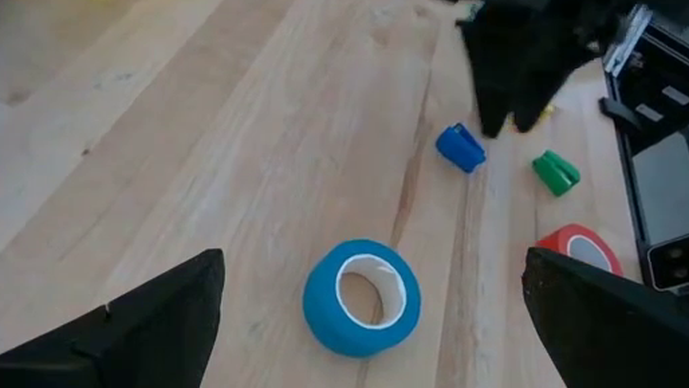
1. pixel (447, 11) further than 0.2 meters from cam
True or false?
true
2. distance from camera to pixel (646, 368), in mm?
Close to 71 millimeters.
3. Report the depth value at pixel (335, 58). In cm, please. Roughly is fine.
Its depth is about 36 centimeters.
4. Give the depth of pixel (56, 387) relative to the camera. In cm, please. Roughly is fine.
Somewhere near 5 centimeters.
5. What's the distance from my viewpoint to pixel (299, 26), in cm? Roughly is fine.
I'd say 36 centimeters.
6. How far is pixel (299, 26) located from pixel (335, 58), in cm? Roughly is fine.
About 4 centimeters apart.
